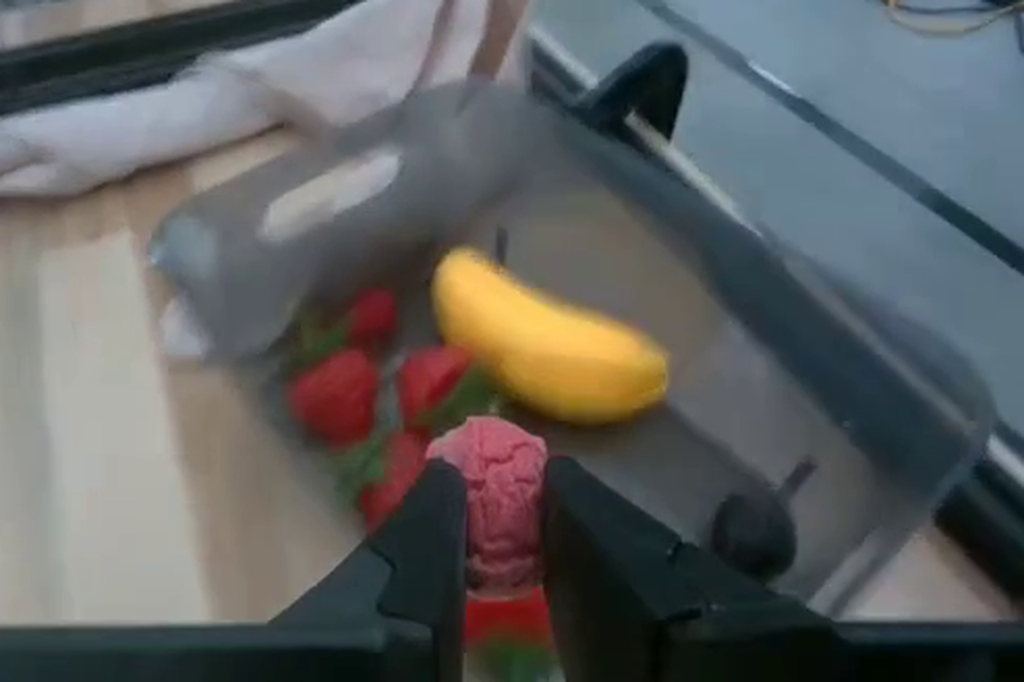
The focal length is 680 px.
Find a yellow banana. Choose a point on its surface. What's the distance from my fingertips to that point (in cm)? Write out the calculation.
Where the fingertips would meet: at (501, 483), depth ≈ 10.9 cm
Yellow banana: at (573, 363), depth ≈ 22.9 cm
Ahead = object depth − fingertip depth = 22.9 − 10.9 = 12.0 cm
Right of the fingertips ≈ 3.6 cm
Down from the fingertips ≈ -2.0 cm
Distance = √(ahead² + right² + down²) = √(12.0² + 3.6² + (-2.0)²) = 12.7 cm
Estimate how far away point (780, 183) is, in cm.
174.4
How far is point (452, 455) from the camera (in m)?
0.107
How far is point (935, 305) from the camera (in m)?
1.479
